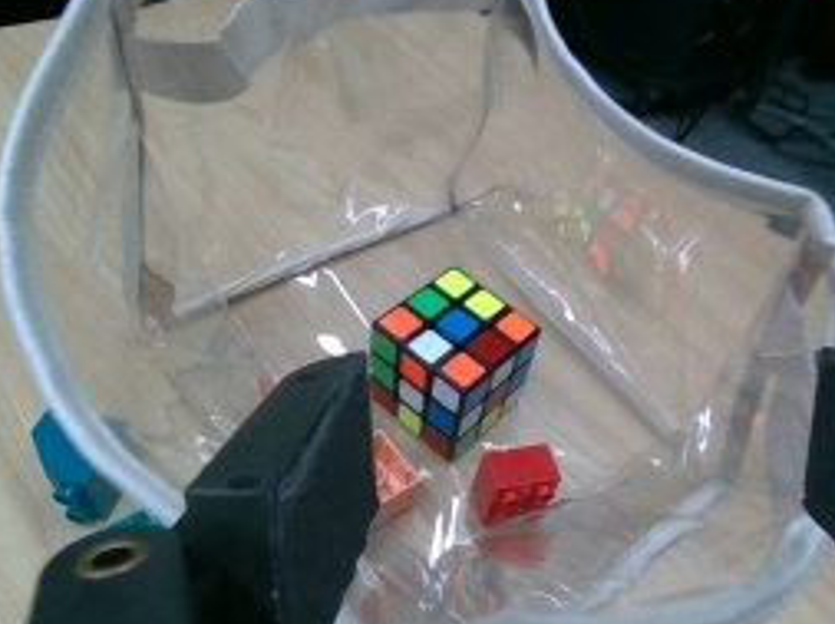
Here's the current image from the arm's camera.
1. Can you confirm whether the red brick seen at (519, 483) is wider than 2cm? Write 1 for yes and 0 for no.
1
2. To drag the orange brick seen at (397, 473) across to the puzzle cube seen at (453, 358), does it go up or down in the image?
Up.
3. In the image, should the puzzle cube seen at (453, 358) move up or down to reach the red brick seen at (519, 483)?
Down.
